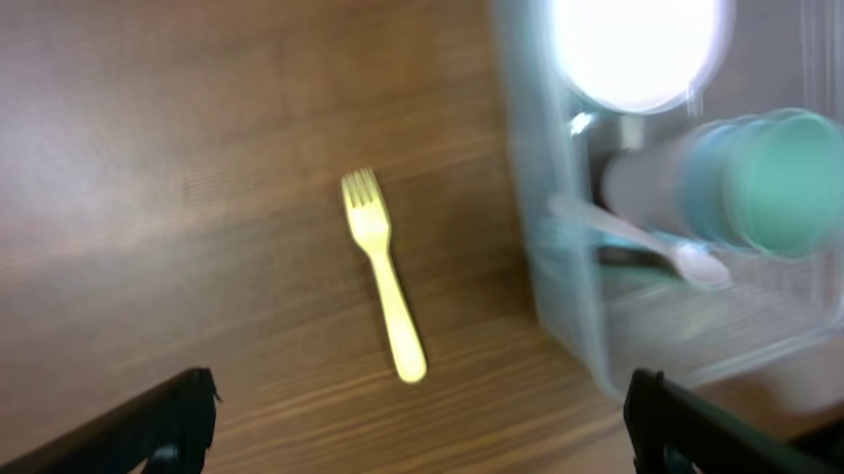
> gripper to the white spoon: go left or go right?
right
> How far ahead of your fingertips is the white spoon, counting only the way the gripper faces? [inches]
~9.5 in
